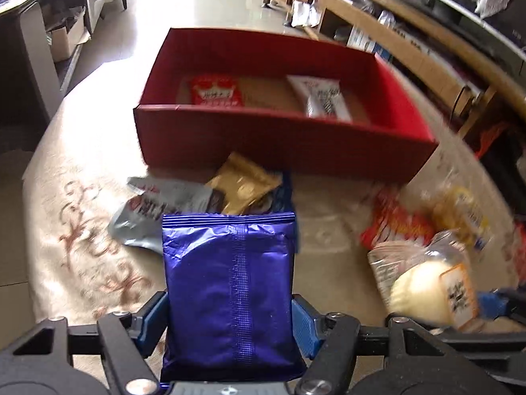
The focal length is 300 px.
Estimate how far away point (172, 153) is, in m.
0.242
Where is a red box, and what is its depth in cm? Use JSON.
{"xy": [386, 146], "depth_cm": 23.2}
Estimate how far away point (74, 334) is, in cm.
8.7
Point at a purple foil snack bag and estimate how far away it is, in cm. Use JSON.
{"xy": [229, 267], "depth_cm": 14.8}
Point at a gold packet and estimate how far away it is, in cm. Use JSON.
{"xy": [240, 179], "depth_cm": 22.9}
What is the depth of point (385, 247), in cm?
16.7
